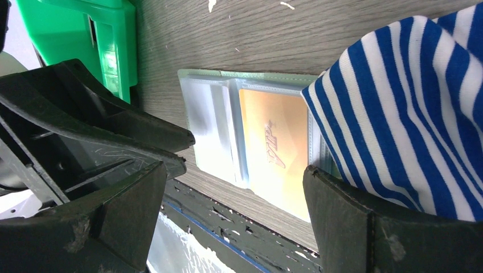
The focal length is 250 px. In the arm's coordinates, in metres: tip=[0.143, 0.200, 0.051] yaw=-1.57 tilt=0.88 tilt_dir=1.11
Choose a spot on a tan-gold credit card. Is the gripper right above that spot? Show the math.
Tan-gold credit card: pixel (274, 112)
Spot straight below the gripper: (268, 149)
Offset right in the image ≈ 0.003 m
Offset up in the image ≈ 0.029 m
Image right, in the arm's axes = (cos(yaw), sin(yaw)) = (cos(-1.57), sin(-1.57)) = (0.001, -1.000)
Image up, in the arm's axes = (-sin(yaw), cos(yaw)) = (1.000, 0.001)
Move = offset right × image right + offset up × image up = 0.003 × (0.001, -1.000) + 0.029 × (1.000, 0.001) = (0.029, -0.003) m
Target = tip + move = (0.143, 0.200) + (0.029, -0.003) = (0.172, 0.197) m
Distance to move = √(0.029² + (-0.003)²) = 0.029 m
Lined up (within 0.02 m)? 0.029 ≥ 0.02, so no
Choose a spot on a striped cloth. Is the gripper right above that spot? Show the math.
Striped cloth: pixel (395, 99)
Spot straight below the gripper: (268, 149)
Offset right in the image ≈ 0.069 m
Offset up in the image ≈ 0.061 m
Image right, in the arm's axes = (cos(yaw), sin(yaw)) = (cos(-1.57), sin(-1.57)) = (0.001, -1.000)
Image up, in the arm's axes = (-sin(yaw), cos(yaw)) = (1.000, 0.001)
Move = offset right × image right + offset up × image up = 0.069 × (0.001, -1.000) + 0.061 × (1.000, 0.001) = (0.061, -0.069) m
Target = tip + move = (0.143, 0.200) + (0.061, -0.069) = (0.204, 0.131) m
Distance to move = √(0.061² + (-0.069)²) = 0.092 m
Lined up (within 0.02 m)? 0.092 ≥ 0.02, so no
